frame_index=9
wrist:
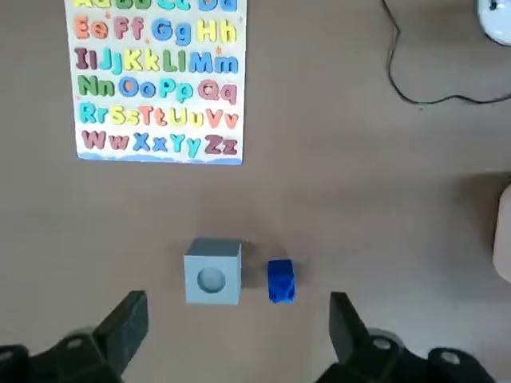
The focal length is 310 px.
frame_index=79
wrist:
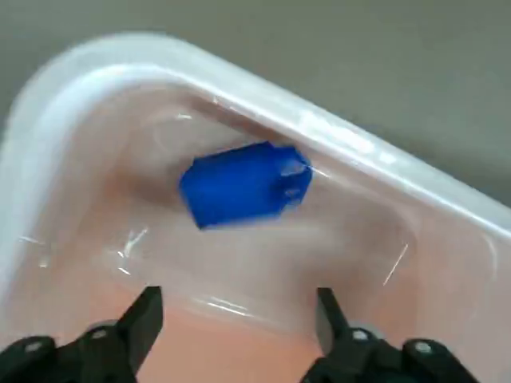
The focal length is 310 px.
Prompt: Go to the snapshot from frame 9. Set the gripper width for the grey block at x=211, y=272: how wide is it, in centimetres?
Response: I'd say 9.5 cm.

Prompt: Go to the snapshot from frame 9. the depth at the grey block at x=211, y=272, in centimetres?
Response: 53.4 cm.

